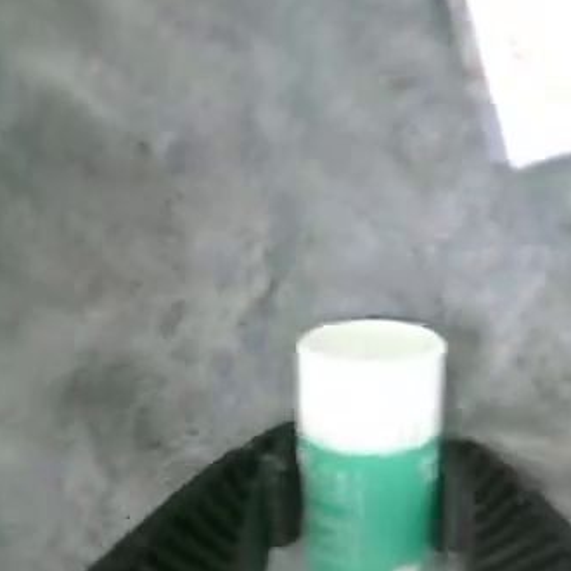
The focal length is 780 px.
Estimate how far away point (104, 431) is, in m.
0.119
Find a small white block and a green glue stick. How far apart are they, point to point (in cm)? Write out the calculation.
Small white block: at (538, 32), depth ≈ 10.5 cm
Green glue stick: at (371, 367), depth ≈ 10.6 cm
Difference in the image plane ≈ 5.1 cm
Depth difference = 10.6 − 10.5 = 0.1 cm
Total distance = √(difference in the image plane² + depth difference²) = √(5.1² + 0.1²) = 5.1 cm
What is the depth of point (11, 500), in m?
0.121
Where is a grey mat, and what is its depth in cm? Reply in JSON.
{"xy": [35, 170], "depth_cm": 10.8}
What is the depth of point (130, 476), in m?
0.121
